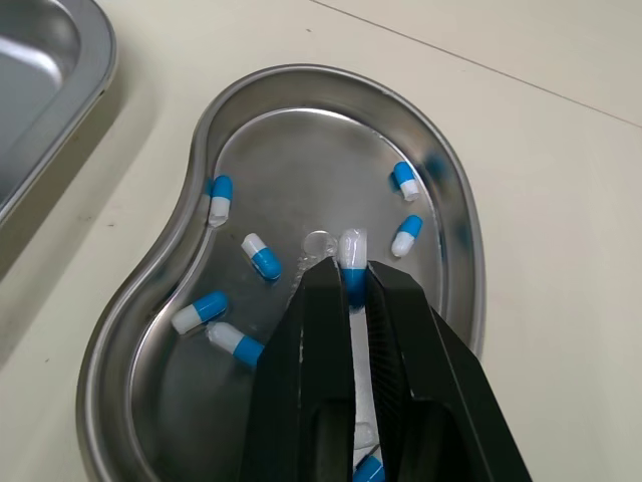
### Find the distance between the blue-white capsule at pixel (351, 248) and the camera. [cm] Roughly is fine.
11 cm

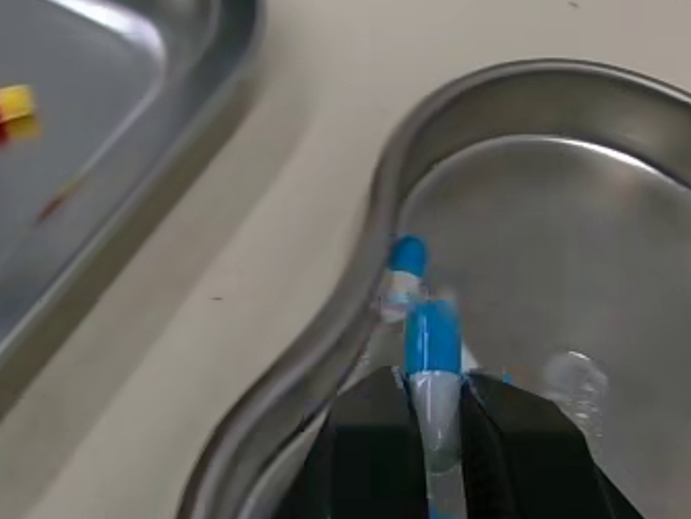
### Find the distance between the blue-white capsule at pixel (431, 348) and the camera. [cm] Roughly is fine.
11 cm

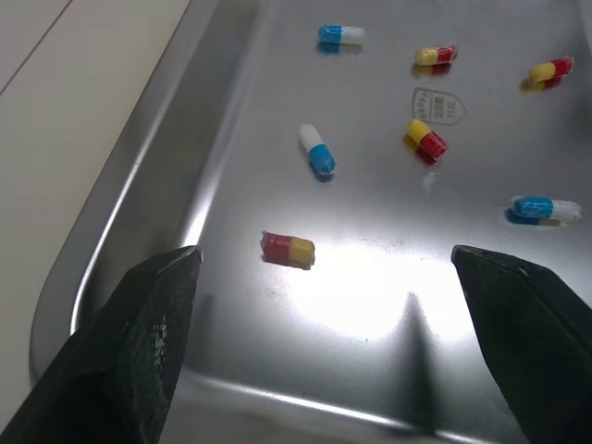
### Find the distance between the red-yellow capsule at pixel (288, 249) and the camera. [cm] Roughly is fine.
13 cm

